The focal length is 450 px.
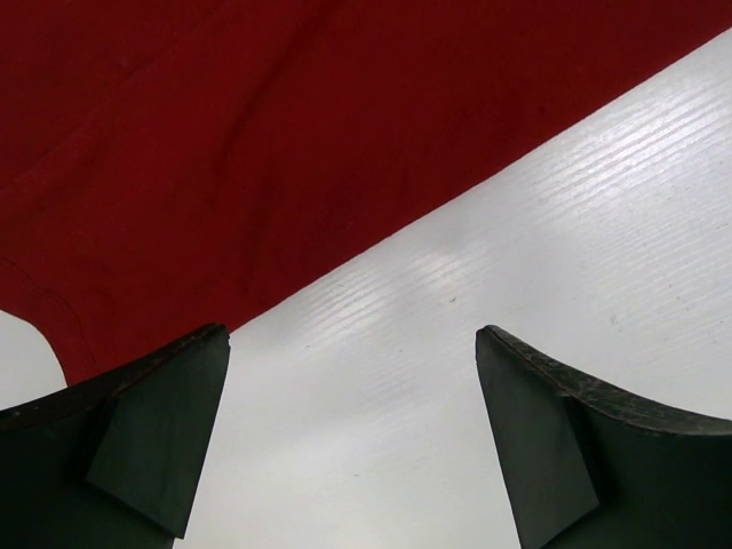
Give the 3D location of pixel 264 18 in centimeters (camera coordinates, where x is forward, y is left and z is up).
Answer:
(17.5, 4.1, 10.4)

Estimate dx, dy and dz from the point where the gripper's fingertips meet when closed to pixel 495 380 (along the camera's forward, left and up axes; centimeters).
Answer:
(-2.3, -4.2, -1.2)

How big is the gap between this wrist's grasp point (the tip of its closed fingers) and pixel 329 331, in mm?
83

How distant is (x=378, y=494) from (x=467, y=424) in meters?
0.074

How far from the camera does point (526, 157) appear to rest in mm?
196

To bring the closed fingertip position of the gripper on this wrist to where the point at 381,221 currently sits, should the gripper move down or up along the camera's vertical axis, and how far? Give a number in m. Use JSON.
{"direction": "up", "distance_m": 0.043}

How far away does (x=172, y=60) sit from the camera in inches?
7.20

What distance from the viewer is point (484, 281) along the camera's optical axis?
21.9cm

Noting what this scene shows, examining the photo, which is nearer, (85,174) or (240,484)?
(85,174)

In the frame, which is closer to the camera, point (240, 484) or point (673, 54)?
point (673, 54)

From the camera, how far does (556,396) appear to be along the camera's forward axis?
0.086 meters

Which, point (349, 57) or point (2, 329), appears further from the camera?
point (2, 329)

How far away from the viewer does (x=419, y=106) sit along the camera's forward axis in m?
0.185

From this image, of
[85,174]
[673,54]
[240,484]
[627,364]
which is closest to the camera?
[673,54]

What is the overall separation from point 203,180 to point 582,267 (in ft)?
0.595

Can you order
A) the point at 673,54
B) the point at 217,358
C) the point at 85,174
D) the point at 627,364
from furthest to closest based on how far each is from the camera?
the point at 627,364
the point at 85,174
the point at 673,54
the point at 217,358

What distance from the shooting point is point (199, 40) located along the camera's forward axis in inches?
7.07

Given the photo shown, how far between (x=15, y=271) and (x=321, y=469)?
19.3 cm

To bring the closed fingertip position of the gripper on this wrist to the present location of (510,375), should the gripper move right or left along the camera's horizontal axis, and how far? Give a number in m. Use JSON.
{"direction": "right", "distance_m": 0.042}

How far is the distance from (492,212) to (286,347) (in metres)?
0.124

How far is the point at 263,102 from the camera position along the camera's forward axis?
7.31 inches

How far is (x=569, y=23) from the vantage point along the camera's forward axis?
6.77 inches

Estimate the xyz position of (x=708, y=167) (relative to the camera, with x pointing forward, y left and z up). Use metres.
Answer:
(0.195, -0.150, 0.050)

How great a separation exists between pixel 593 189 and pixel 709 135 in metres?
0.051

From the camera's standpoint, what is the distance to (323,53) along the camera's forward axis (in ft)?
0.584

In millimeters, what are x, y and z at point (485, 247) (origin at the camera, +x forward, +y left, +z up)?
(212, -55, 16)

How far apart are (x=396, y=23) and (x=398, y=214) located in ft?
0.250
